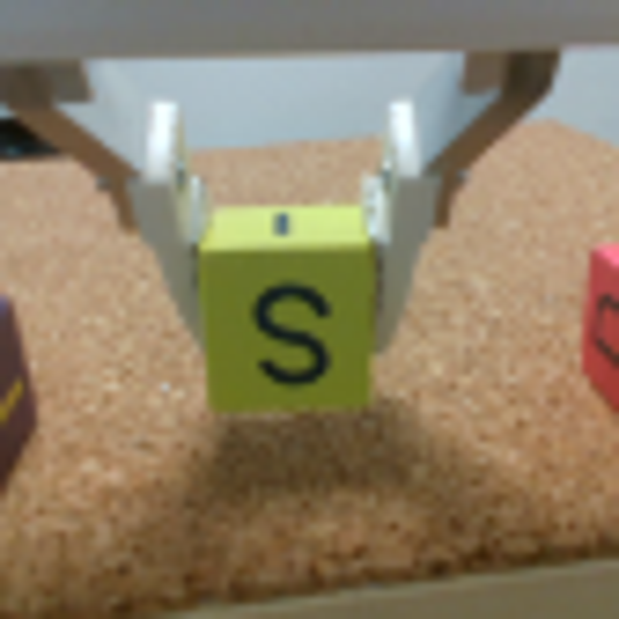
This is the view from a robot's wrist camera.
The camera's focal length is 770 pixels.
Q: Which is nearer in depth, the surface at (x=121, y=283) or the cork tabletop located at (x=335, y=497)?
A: The cork tabletop located at (x=335, y=497)
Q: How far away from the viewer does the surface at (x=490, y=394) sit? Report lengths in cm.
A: 19.6cm
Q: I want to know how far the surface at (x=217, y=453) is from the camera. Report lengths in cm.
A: 18.0cm
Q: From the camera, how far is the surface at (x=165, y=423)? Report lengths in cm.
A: 19.3cm
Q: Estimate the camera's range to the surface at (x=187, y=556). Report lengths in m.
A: 0.149m
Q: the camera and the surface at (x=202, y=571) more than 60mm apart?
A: Yes
